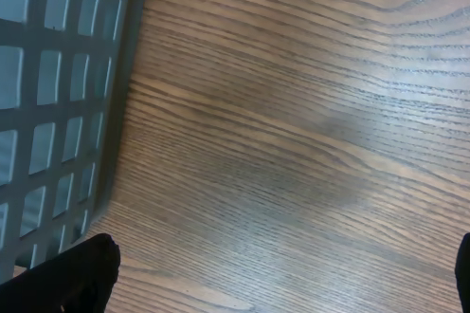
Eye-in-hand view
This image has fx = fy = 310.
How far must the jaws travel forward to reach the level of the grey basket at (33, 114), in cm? Close to 6.3 centimetres.
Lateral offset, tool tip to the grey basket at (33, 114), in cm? For the grey basket at (33, 114): 11.5 centimetres left.
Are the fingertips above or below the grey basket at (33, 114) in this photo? In the photo, the fingertips are below the grey basket at (33, 114).
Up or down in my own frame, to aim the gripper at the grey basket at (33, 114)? You'd move up.
